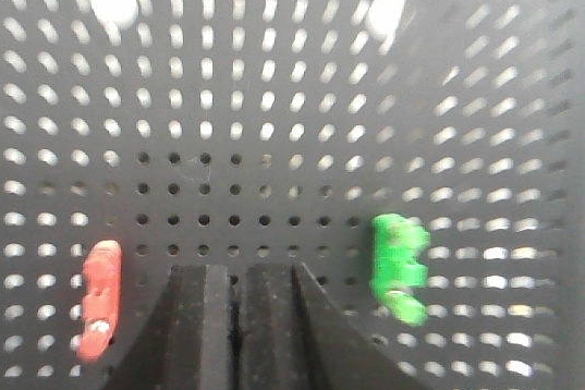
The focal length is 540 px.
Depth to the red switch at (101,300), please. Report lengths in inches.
The red switch at (101,300) sits about 9.6 in away.
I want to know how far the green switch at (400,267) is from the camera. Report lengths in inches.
Looks like 9.8 in.
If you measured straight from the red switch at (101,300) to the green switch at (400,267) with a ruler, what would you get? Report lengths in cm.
13.6 cm or so.
